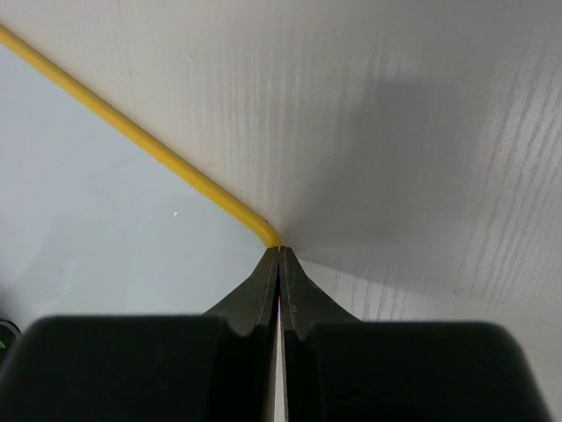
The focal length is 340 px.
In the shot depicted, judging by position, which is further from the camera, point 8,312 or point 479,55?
point 8,312

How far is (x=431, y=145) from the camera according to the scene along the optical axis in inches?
4.41

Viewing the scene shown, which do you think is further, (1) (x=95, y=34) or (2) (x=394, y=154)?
(1) (x=95, y=34)

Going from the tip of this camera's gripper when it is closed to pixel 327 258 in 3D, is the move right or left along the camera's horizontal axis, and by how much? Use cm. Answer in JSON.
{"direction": "right", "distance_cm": 2.1}

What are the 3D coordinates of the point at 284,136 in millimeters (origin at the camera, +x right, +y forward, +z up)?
(1, 132, 30)

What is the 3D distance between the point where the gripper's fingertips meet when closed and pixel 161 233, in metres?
0.071

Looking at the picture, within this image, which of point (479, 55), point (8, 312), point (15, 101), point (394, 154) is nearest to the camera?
point (479, 55)

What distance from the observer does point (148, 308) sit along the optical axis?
0.695ft

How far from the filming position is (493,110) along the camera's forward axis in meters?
0.101

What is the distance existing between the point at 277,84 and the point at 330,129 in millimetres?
26

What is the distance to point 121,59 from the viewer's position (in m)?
0.148

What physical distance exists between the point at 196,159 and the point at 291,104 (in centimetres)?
5.2

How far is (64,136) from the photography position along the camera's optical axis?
0.597ft

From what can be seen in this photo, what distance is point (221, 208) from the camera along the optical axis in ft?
0.520

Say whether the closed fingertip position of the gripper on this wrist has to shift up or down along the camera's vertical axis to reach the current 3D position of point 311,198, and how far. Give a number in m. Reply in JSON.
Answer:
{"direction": "up", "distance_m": 0.025}

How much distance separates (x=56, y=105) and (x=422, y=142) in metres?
0.178

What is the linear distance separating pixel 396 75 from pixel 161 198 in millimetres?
121

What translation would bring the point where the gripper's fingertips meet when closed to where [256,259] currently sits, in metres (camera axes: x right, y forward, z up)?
(-0.010, 0.013, -0.003)

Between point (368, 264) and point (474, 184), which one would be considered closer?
point (474, 184)

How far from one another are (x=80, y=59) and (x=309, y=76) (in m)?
0.112

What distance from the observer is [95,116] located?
0.167 metres

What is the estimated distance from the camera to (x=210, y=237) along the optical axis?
16.8 cm

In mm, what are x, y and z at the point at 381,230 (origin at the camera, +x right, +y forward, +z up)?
(38, 131, -6)

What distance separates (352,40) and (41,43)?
0.493 ft

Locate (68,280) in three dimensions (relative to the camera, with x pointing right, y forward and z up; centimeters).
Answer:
(-15.0, 23.7, -4.5)

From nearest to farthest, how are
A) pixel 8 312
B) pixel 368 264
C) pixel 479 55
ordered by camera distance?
pixel 479 55, pixel 368 264, pixel 8 312

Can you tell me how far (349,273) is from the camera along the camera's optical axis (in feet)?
0.476
